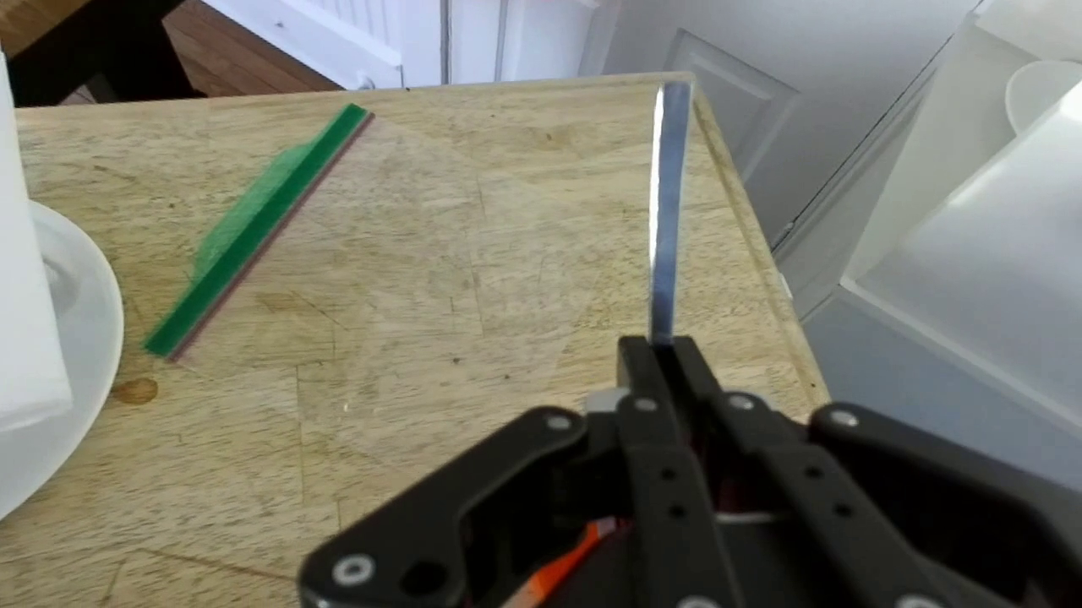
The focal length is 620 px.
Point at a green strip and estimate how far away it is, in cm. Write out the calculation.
Pixel: (263, 236)
Endpoints: (155, 353), (355, 105)
Apparent size = sqrt((355 - 155)**2 + (353 - 105)**2) = 319 px
Real size ~ 16.6 cm
Distance from the camera = focal length * real size / apparent size = 620 * 16.6 / 319 = 32.3 cm
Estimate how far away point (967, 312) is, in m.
0.397
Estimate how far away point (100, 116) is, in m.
0.324
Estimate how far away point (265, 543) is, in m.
0.244
